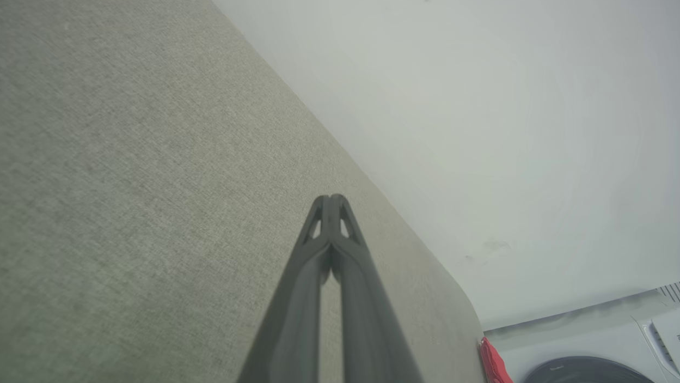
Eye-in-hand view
more distant: the garment @ 494,366 or the surface at 577,143 = the surface at 577,143
more distant: the surface at 577,212 or the surface at 241,353 = the surface at 577,212
more distant: the surface at 256,223 or the surface at 563,238 = the surface at 563,238
